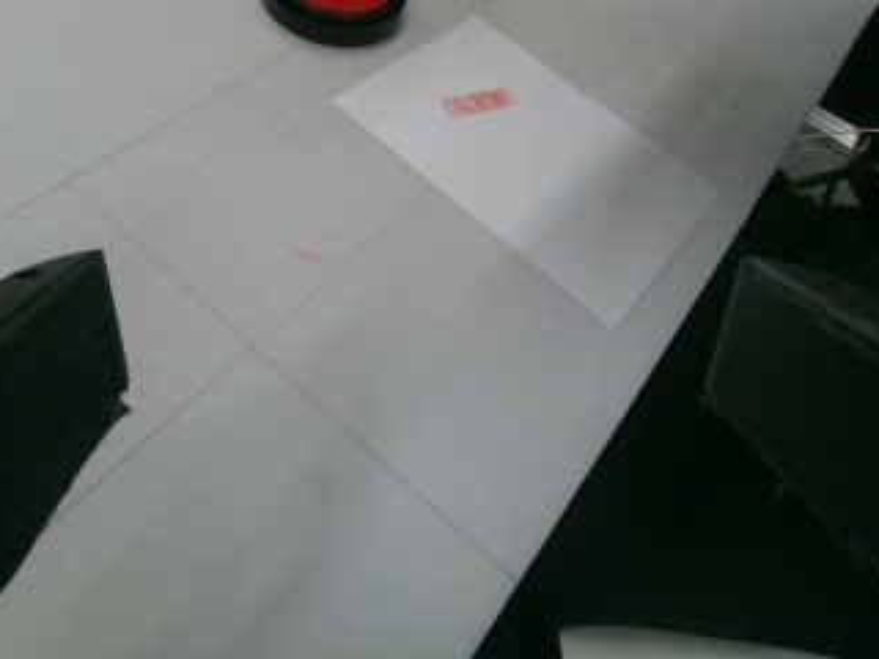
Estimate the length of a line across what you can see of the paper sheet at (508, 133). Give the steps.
True size: about 14.7 cm
Endpoints: (412, 55), (665, 261)
Size in the image = sqrt((665 - 412)^2 + (261 - 55)^2) = 326 px
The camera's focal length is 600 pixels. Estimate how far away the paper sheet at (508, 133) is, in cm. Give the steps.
Distance from the camera = focal length * true size / size in the image = 600 * 14.7 / 326 = 27.1 cm
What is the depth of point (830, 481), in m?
0.069
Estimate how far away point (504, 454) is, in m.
0.192
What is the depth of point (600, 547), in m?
0.207
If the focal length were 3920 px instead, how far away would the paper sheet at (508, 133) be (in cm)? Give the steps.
Distance from the camera = focal length * true size / size in the image = 3920 * 14.7 / 326 = 176.8 cm
